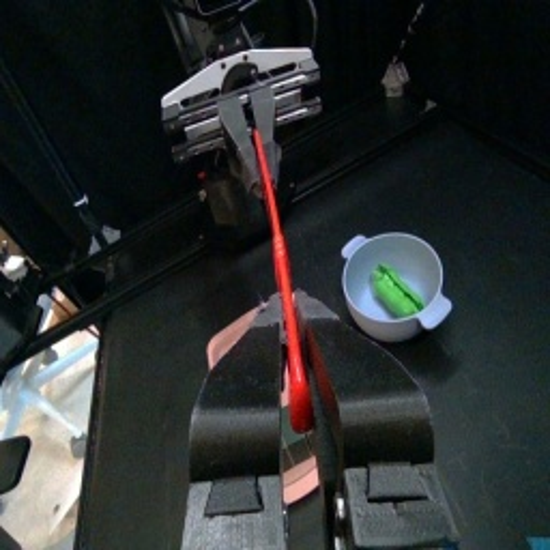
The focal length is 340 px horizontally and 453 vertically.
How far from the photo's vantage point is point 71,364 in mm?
1472

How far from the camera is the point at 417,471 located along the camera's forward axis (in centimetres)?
7.0

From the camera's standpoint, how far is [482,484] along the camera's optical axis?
324mm

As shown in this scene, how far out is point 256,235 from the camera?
0.68 metres

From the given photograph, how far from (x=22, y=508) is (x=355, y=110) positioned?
160.1cm

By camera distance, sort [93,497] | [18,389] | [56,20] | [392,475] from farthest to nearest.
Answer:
1. [18,389]
2. [56,20]
3. [93,497]
4. [392,475]

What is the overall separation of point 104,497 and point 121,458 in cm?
4.0

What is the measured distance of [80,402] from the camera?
142.6 cm

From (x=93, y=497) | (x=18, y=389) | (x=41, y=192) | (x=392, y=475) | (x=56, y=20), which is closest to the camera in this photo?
(x=392, y=475)

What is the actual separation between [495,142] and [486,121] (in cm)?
5.0

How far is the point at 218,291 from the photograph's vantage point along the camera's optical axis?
0.62 metres

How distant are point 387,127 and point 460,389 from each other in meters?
0.54

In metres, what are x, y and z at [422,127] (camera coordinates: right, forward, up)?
(0.321, 0.741, 0.241)

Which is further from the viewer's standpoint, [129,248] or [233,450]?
[129,248]

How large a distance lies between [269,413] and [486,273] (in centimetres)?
49.2

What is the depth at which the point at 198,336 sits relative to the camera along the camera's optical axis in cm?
56.6

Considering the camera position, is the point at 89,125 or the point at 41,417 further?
the point at 41,417

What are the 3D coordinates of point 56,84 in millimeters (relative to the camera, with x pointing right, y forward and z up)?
(-399, 605, 256)

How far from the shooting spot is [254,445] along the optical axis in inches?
2.77

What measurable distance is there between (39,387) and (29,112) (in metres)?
1.28

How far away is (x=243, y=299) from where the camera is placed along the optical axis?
58.7 cm

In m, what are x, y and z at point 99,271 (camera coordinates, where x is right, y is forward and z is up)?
(-0.414, 0.785, 0.003)
